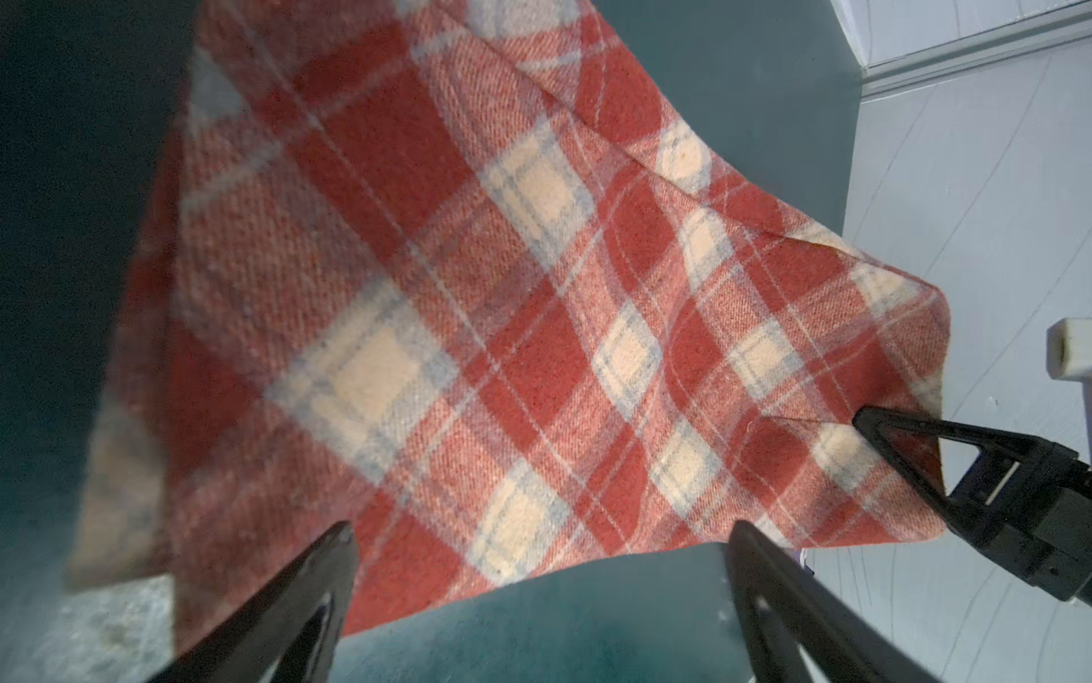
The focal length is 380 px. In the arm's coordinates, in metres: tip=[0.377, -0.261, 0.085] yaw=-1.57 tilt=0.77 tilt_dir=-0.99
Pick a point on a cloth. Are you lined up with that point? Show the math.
Cloth: at (479, 325)
Where the gripper would land if lowered vertically: (430, 466)
Gap right in the picture ≈ 0.021 m
Gap up in the picture ≈ 0.049 m
Picture right, in the arm's axes = (cos(yaw), sin(yaw)) = (cos(-1.57), sin(-1.57)) = (0.001, -1.000)
Picture up, in the arm's axes = (-sin(yaw), cos(yaw)) = (1.000, 0.001)
Move = gap right · picture right + gap up · picture up = 0.021 · (0.001, -1.000) + 0.049 · (1.000, 0.001) = (0.049, -0.021) m
New position = tip + move = (0.377, -0.261) + (0.049, -0.021) = (0.426, -0.282) m
Length of the move = √(0.049² + (-0.021)²) = 0.053 m
Lined up (within 0.02 m)? 0.053 ≥ 0.02, so no
